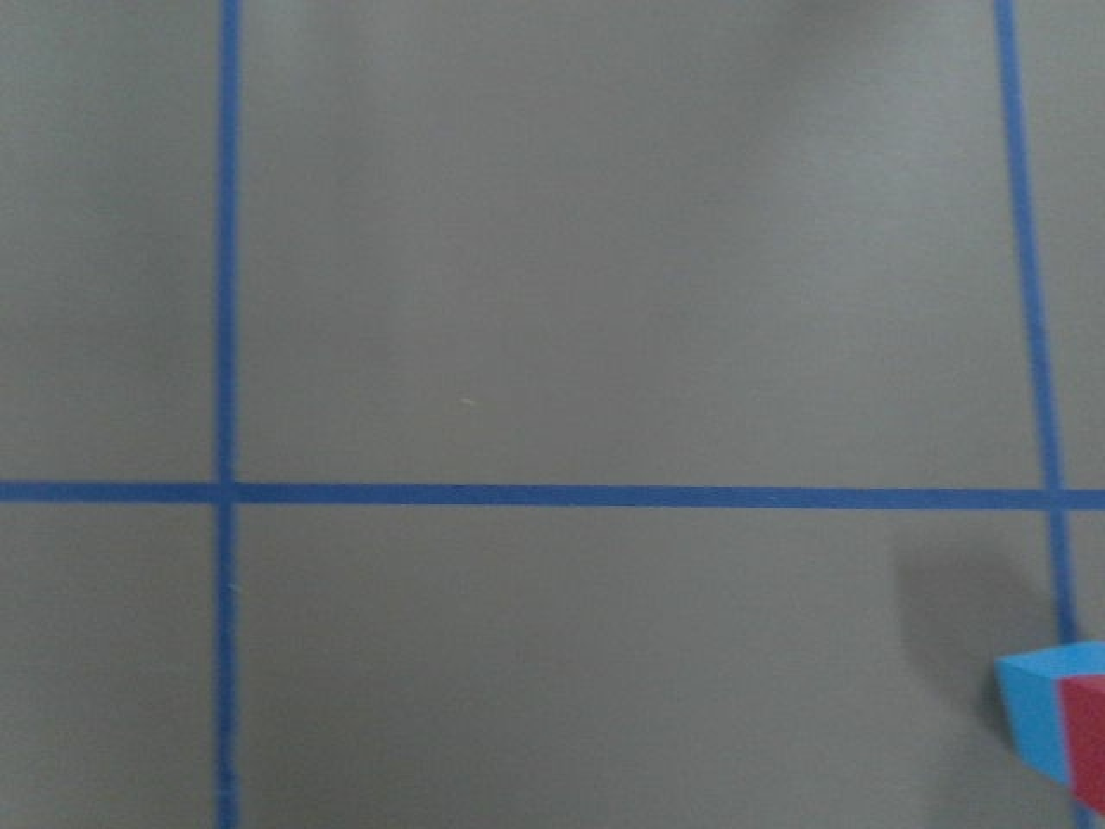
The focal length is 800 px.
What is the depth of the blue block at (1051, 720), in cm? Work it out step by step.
Real size ≈ 5.6 cm
Edge pixels: (1051, 648), (1051, 776)
Size in the image = 776 − 648 = 128 px
Distance = focal length × real size / size in the image = 800 × 5.6 / 128 = 35.0 cm
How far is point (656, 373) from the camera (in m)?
0.392
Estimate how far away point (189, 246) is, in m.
0.396
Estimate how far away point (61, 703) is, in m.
0.378
